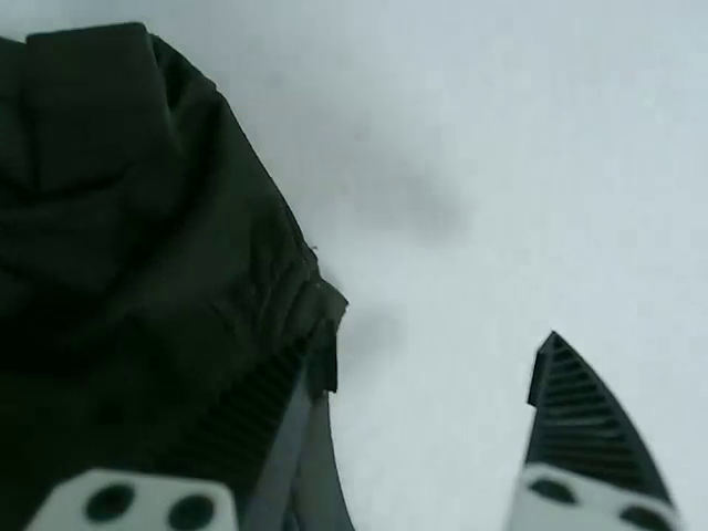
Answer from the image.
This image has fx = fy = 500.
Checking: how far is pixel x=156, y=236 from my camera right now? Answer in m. 0.143m.
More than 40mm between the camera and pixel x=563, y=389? Yep.
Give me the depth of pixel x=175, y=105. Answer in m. 0.146m.
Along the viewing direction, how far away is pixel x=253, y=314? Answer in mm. 147mm.
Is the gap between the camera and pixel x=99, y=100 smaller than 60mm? Nope.
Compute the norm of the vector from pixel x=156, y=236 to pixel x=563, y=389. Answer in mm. 113mm.
